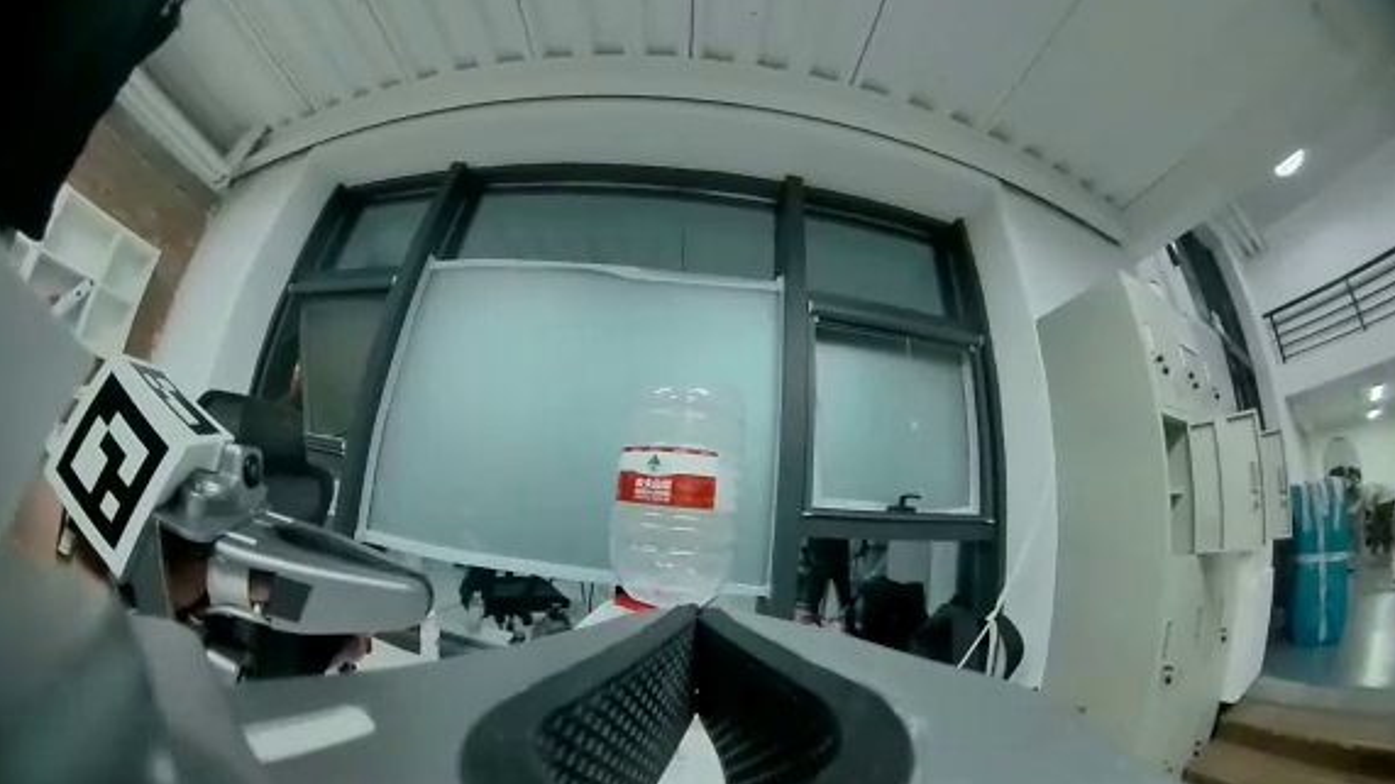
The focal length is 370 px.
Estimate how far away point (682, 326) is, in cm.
139.5
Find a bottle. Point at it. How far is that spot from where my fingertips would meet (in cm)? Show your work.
Where the fingertips would meet: at (675, 603), depth ≈ 10.7 cm
Bottle: at (680, 465), depth ≈ 60.1 cm
Ahead = object depth − fingertip depth = 60.1 − 10.7 = 49.4 cm
Right of the fingertips ≈ -2.2 cm
Down from the fingertips ≈ 0.5 cm
Distance = √(ahead² + right² + down²) = √(49.4² + (-2.2)² + 0.5²) = 49.5 cm
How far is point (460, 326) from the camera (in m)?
1.35
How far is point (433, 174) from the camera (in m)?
1.47
